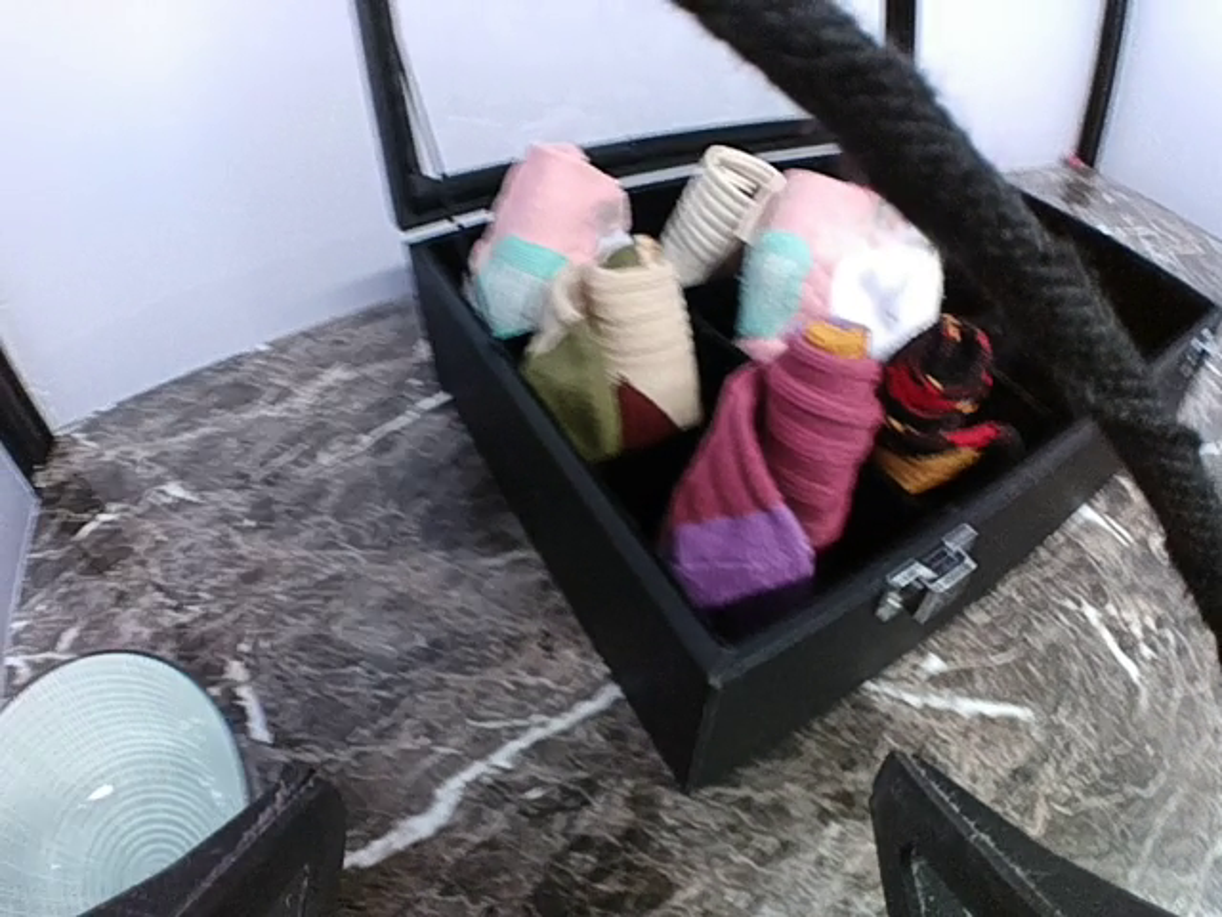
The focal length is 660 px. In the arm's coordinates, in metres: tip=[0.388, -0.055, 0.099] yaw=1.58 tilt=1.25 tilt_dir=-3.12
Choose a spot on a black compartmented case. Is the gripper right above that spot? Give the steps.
Black compartmented case: pixel (718, 688)
Going straight down, the gripper lands at: (622, 900)
Offset right in the image ≈ 0.021 m
Offset up in the image ≈ 0.030 m
Image right, in the arm's axes = (cos(yaw), sin(yaw)) = (cos(1.58), sin(1.58)) = (-0.009, 1.000)
Image up, in the arm's axes = (-sin(yaw), cos(yaw)) = (-1.000, -0.009)
Move = offset right × image right + offset up × image up = 0.021 × (-0.009, 1.000) + 0.030 × (-1.000, -0.009) = (-0.030, 0.021) m
Goal = tip + move = (0.388, -0.055) + (-0.030, 0.021) = (0.358, -0.034) m
Length of the move = √((-0.030)² + 0.021²) = 0.037 m
Lined up (within 0.02 m)? 0.037 ≥ 0.02, so no
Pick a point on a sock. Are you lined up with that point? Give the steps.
Sock: pixel (718, 209)
Going straight down, the gripper lands at: (622, 900)
Offset right in the image ≈ 0.056 m
Offset up in the image ≈ 0.258 m
Image right, in the arm's axes = (cos(yaw), sin(yaw)) = (cos(1.58), sin(1.58)) = (-0.009, 1.000)
Image up, in the arm's axes = (-sin(yaw), cos(yaw)) = (-1.000, -0.009)
Move = offset right × image right + offset up × image up = 0.056 × (-0.009, 1.000) + 0.258 × (-1.000, -0.009) = (-0.259, 0.054) m
Goal = tip + move = (0.388, -0.055) + (-0.259, 0.054) = (0.129, -0.001) m
Length of the move = √((-0.259)² + 0.054²) = 0.265 m
Lined up (within 0.02 m)? 0.265 ≥ 0.02, so no
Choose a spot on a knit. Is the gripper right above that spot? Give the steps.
Knit: pixel (833, 253)
Going straight down, the gripper lands at: (622, 900)
Offset right in the image ≈ 0.088 m
Offset up in the image ≈ 0.187 m
Image right, in the arm's axes = (cos(yaw), sin(yaw)) = (cos(1.58), sin(1.58)) = (-0.009, 1.000)
Image up, in the arm's axes = (-sin(yaw), cos(yaw)) = (-1.000, -0.009)
Move = offset right × image right + offset up × image up = 0.088 × (-0.009, 1.000) + 0.187 × (-1.000, -0.009) = (-0.188, 0.086) m
Goal = tip + move = (0.388, -0.055) + (-0.188, 0.086) = (0.200, 0.031) m
Length of the move = √((-0.188)² + 0.086²) = 0.207 m
Lined up (within 0.02 m)? 0.207 ≥ 0.02, so no
